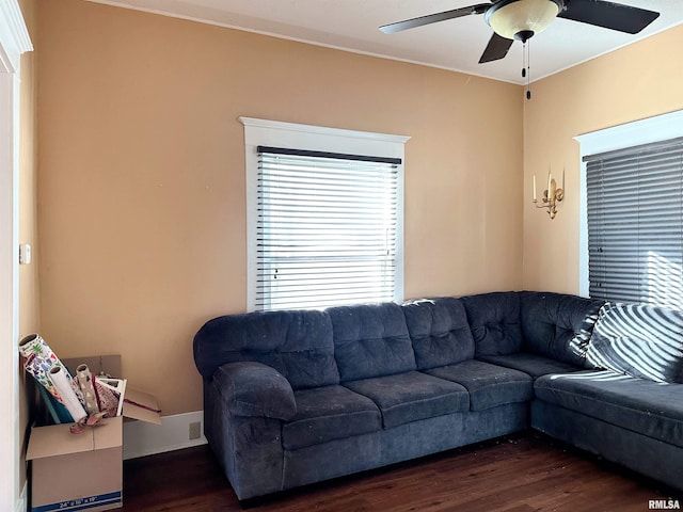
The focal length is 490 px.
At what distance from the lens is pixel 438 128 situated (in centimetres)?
421

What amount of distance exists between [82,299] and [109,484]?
110 cm

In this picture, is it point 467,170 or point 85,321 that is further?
point 467,170

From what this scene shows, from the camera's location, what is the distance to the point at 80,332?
2.98m

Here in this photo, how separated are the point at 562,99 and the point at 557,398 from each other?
8.51 feet

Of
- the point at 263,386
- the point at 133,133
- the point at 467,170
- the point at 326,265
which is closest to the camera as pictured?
the point at 263,386

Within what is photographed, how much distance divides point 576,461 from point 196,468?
238 centimetres

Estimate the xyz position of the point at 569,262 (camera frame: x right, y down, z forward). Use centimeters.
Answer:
(199, 6, 425)

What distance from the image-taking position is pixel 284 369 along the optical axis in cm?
315

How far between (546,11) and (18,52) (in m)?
2.33

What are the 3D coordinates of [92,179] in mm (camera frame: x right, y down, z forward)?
(-1536, -470, 3000)

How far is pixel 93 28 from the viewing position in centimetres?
299

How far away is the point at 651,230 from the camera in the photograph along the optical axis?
3615mm

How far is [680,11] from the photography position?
3.19 metres

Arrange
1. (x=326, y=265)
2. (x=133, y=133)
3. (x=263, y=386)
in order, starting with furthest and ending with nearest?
(x=326, y=265) > (x=133, y=133) > (x=263, y=386)

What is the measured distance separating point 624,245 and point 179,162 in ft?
11.1

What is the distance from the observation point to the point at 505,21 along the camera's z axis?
2146mm

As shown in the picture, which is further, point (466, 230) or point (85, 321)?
point (466, 230)

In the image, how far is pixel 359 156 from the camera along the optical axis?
3.79m

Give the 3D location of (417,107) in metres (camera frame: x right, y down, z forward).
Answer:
(0.64, -1.25, 4.10)

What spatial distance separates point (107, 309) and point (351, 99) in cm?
232

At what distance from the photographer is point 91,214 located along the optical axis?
9.84 ft

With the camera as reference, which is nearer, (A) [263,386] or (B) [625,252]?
(A) [263,386]
